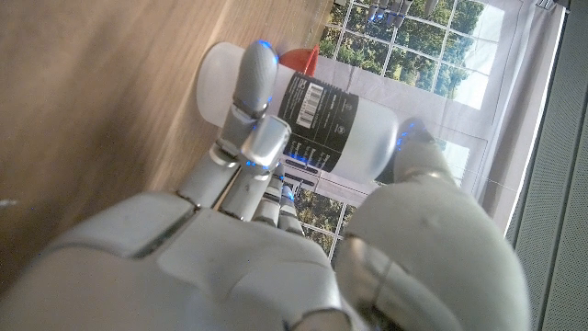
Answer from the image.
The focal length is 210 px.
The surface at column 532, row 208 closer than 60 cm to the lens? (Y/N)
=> N
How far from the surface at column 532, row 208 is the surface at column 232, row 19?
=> The distance is about 1.847 m.
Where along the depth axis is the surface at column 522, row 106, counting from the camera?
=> About 0.790 m.
